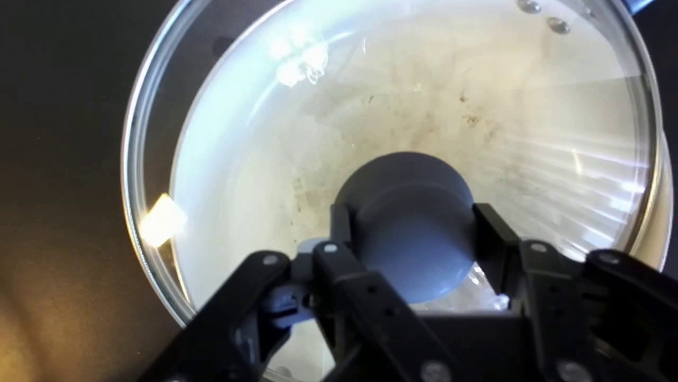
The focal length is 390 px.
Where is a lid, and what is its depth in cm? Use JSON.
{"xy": [502, 85], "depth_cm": 25.0}
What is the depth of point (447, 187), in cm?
15.2
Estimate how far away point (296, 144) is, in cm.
27.1
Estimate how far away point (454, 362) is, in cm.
7.2
